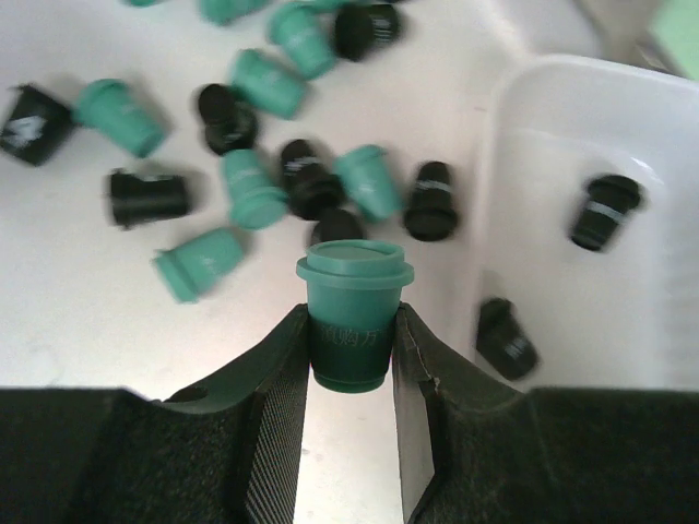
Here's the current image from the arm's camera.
**depth from camera for the teal capsule seen at [352, 306]
Answer in cm.**
It's about 12.1 cm away.

**depth from camera for the spot at pixel [379, 161]
Answer in cm.**
It's about 25.5 cm away.

**depth from camera for the spot at pixel [78, 353]
Answer in cm.**
It's about 24.7 cm away.

**depth from camera for the spot at pixel [415, 367]
Answer in cm.**
It's about 9.0 cm away.

**depth from camera for the tabletop seen at [67, 329]
Answer in cm.**
It's about 24.9 cm away.

**depth from camera for the spot at pixel [522, 182]
Answer in cm.**
It's about 28.7 cm away.

**How far into the scene is the spot at pixel [81, 193], counting from the camera? Answer in cm.**
I'd estimate 26.7 cm.

**If I'm looking through this camera, how far away is the spot at pixel [320, 289]? Answer in cm.**
Close to 12.3 cm.

